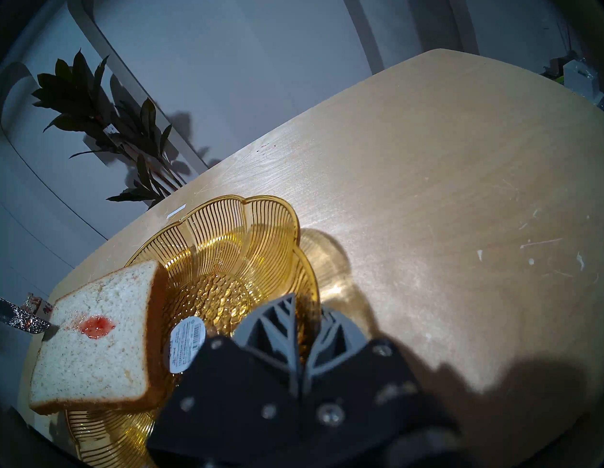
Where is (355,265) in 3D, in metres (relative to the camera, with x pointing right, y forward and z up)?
(0.035, 0.153, -0.021)

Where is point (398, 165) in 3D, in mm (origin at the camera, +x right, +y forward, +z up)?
(83, 196, 59)

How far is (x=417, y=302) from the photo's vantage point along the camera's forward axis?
12.0 centimetres

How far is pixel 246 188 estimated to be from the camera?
306mm

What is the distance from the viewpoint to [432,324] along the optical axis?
0.110 meters

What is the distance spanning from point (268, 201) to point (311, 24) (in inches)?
57.21

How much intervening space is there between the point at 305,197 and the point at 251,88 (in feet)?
5.099

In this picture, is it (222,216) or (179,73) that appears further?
(179,73)

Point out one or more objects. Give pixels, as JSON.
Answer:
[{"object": "round white sticker", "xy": [185, 344]}, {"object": "amber ribbed glass dish", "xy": [261, 229]}]

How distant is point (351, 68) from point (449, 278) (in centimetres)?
154.9

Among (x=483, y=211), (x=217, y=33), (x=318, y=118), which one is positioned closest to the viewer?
(x=483, y=211)

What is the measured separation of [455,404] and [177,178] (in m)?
1.798

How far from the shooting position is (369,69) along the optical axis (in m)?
1.294

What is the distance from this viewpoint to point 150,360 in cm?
12.4

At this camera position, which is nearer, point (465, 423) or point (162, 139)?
point (465, 423)

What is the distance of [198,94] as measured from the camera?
1.419 metres

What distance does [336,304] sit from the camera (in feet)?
0.465

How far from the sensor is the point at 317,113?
1.191ft
